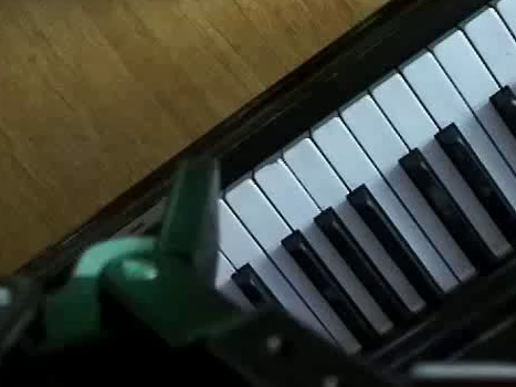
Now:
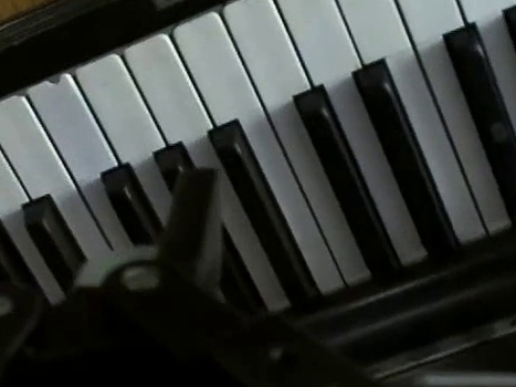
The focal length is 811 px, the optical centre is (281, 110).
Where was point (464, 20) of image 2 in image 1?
[292, 229]
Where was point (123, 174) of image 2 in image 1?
hidden
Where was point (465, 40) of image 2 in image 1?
[294, 243]
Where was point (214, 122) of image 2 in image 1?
hidden
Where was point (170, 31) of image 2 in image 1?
hidden
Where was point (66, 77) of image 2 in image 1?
hidden
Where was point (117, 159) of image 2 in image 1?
hidden
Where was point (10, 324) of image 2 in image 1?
on the gripper
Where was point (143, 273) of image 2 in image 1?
on the gripper
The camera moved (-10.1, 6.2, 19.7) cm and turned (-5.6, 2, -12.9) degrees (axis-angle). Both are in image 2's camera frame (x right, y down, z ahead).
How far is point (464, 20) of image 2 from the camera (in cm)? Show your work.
Match in image 1: (292, 229)
Lens distortion: small
Corrected for the turn = (292, 229) rotated by (5.6, -2, 12.9) degrees = (246, 146)
Shift in x = 246 - 464 = -218 px
Pixels from centre = 246 - 281 = -35 px
Depth = (focal length · move right - pixels from centre · move ahead) / shift = (811 · (-10.1) - (-35) · 19.7) / (-218) = (-8191.1 - (-689.5)) / (-218) = -7501.6 / (-218) = 34.4 cm
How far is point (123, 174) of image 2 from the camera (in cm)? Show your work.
Match in image 1: hidden, so can't triangulate
Estimated depth ≈ 36.6 cm
